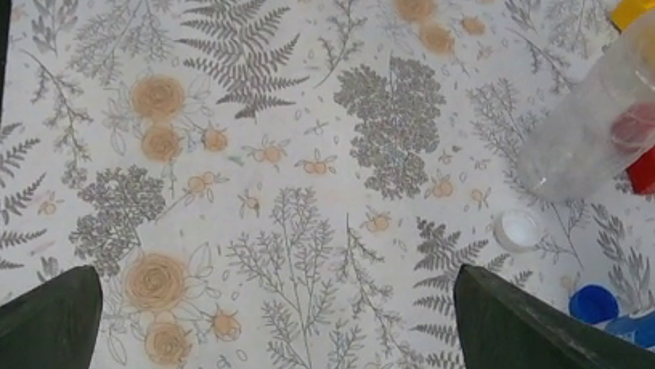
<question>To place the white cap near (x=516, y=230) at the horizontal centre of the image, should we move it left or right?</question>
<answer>Left.</answer>
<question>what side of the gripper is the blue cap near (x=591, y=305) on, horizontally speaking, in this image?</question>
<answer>Right.</answer>
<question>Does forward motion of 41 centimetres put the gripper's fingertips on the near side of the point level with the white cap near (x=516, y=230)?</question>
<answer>No.</answer>
